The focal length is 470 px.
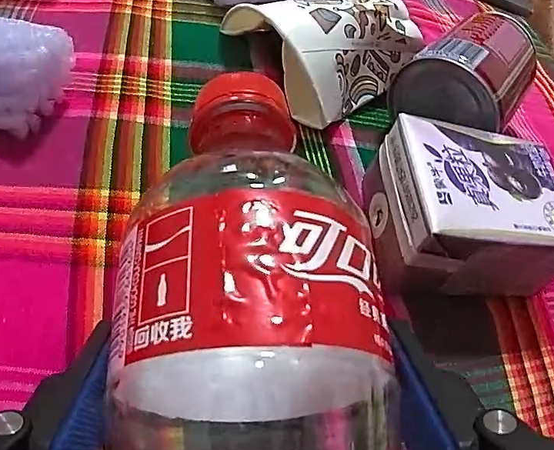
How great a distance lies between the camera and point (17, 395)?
0.104 metres

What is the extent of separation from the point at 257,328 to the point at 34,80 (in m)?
0.113

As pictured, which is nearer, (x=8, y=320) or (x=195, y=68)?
(x=8, y=320)

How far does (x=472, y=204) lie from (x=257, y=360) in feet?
0.289

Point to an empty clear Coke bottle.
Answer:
[255, 281]

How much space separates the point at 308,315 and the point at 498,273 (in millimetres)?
91

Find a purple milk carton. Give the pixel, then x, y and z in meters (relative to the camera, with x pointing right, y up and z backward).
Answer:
[478, 197], at (0.063, 0.008, -0.139)

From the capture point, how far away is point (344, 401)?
8.4cm

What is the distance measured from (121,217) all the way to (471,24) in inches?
6.72

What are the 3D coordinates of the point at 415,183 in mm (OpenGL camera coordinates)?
(41, 12, -137)

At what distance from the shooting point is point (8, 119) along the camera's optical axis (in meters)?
0.140

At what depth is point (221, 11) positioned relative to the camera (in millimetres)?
223

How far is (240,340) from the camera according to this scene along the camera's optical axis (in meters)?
0.084

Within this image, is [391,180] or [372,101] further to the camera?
[372,101]

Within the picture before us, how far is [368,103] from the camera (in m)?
0.210

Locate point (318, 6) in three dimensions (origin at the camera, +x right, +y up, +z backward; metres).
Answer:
(0.018, 0.089, -0.180)

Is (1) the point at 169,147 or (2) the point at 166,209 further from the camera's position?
(1) the point at 169,147

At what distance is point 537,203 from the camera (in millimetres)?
145

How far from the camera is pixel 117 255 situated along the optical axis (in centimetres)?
13.5
